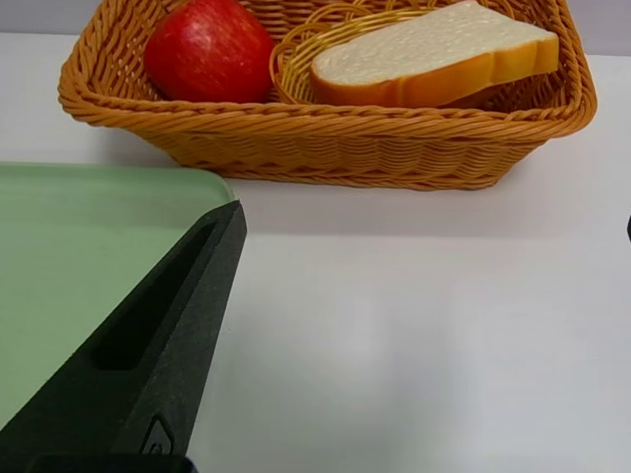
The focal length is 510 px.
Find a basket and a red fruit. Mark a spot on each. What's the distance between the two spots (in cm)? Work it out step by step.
Basket: at (334, 144), depth ≈ 29.5 cm
Red fruit: at (210, 46), depth ≈ 29.8 cm
Offset in the image plane ≈ 9.5 cm
Depth offset = 29.8 − 29.5 = 0.3 cm
Total distance = √(offset in the image plane² + depth offset²) = √(9.5² + 0.3²) = 9.5 cm
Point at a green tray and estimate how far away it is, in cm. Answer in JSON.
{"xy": [26, 241], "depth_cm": 31.1}
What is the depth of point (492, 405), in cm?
26.5
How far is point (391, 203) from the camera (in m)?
0.350
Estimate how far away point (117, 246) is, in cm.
31.2
